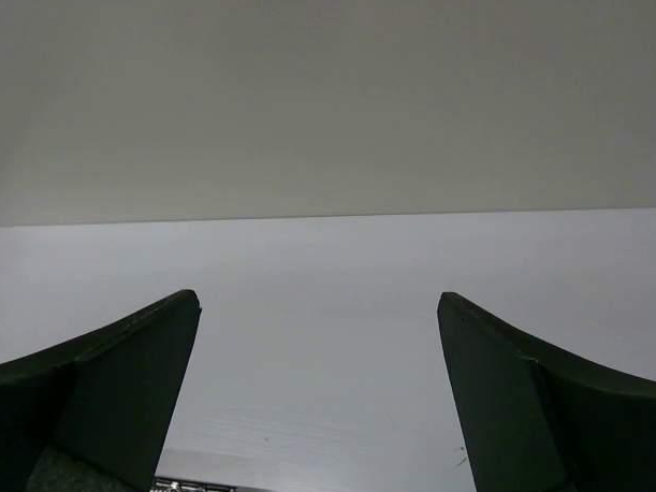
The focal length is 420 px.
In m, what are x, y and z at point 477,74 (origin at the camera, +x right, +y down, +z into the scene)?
(0.131, -0.151, 0.367)

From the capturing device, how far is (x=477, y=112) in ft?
1.32

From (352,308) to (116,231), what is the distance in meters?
0.40

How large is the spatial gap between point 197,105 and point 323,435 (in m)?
0.36

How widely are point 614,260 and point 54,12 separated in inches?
24.05

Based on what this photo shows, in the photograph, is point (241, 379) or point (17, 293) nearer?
point (241, 379)

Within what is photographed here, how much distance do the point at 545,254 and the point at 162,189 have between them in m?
0.49

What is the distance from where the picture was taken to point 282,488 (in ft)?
1.36

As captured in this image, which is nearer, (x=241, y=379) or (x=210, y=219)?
(x=241, y=379)

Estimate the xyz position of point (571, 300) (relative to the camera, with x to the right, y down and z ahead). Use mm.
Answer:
(266, 59, 453)

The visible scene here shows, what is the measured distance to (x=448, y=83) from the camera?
14.90 inches

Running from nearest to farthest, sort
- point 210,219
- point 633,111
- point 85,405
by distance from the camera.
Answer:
point 85,405 → point 633,111 → point 210,219

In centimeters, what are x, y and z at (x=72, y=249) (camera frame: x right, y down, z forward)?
(-39.7, 0.6, 65.4)

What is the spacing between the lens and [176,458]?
453mm

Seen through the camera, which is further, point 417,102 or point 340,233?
point 340,233

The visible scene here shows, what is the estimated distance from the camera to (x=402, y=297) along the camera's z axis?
0.50 meters

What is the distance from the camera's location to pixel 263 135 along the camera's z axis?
0.46 m

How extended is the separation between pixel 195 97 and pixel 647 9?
39.2cm

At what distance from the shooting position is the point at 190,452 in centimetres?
45.3

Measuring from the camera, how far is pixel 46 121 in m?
0.48

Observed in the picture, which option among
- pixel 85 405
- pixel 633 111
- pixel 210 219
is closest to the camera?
pixel 85 405

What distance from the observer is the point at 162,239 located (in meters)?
0.62

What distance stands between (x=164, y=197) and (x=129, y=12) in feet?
0.88
